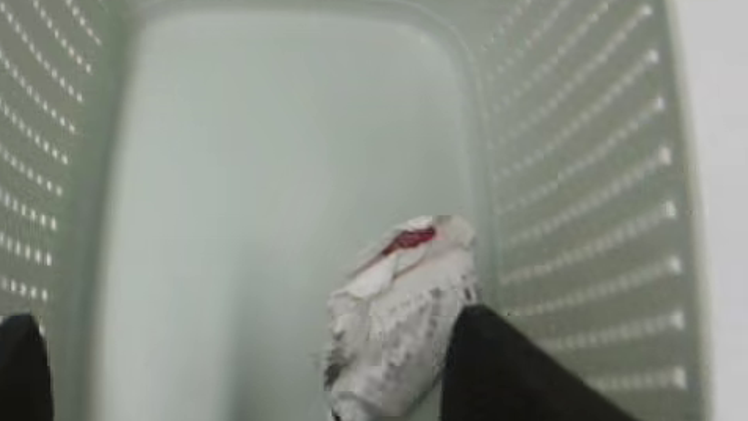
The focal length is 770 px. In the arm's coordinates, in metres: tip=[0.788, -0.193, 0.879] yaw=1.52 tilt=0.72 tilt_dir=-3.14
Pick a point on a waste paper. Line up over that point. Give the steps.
Waste paper: pixel (396, 325)
Spot straight below the gripper: (263, 404)
Offset right in the picture ≈ 0.038 m
Offset up in the picture ≈ 0.021 m
Picture right, in the arm's axes = (cos(yaw), sin(yaw)) = (cos(1.52), sin(1.52)) = (0.051, 0.999)
Picture up, in the arm's axes = (-sin(yaw), cos(yaw)) = (-0.999, 0.051)
Move = offset right × picture right + offset up × picture up = 0.038 × (0.051, 0.999) + 0.021 × (-0.999, 0.051) = (-0.019, 0.039) m
Goal = tip + move = (0.788, -0.193) + (-0.019, 0.039) = (0.769, -0.154) m
Length of the move = √((-0.019)² + 0.039²) = 0.043 m
Lined up already (within 0.02 m)? 0.043 ≥ 0.02, so no
